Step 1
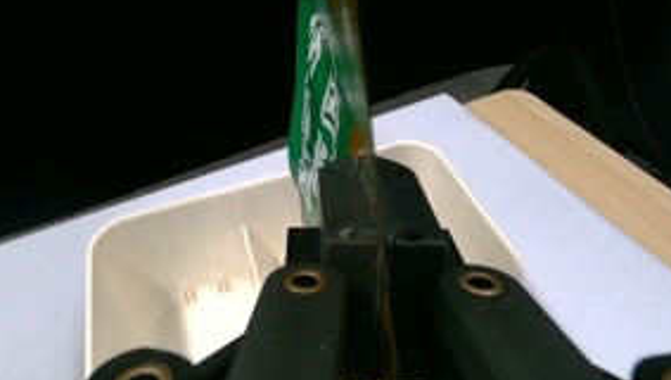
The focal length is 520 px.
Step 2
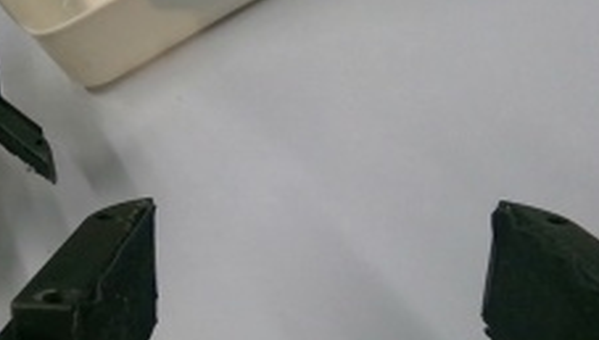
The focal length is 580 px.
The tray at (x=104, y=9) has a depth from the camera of 303 mm.
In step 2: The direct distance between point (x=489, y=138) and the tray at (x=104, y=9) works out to 205 mm.
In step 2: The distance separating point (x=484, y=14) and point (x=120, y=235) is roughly 250 mm.
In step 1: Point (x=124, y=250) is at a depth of 335 mm.
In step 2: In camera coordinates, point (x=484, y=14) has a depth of 289 mm.
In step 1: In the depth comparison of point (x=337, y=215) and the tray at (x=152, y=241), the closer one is point (x=337, y=215).
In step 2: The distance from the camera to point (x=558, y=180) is 216 mm.
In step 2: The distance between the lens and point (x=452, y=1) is 302 mm.
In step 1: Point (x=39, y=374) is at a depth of 353 mm.
